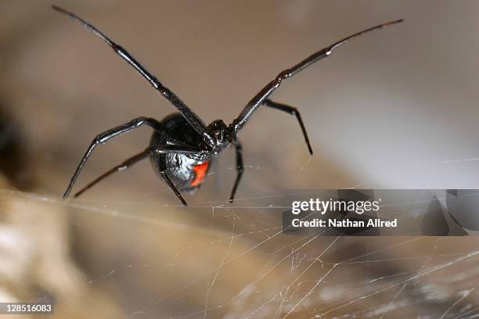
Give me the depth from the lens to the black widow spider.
The depth is 2.9 in.
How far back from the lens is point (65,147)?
Roughly 3.7 in from the viewpoint.
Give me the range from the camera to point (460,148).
The camera is 3.3 in from point (460,148).
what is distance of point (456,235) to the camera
That's 2.9 in.
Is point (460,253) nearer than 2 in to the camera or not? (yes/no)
No
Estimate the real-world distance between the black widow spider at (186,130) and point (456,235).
About 1.1 in.
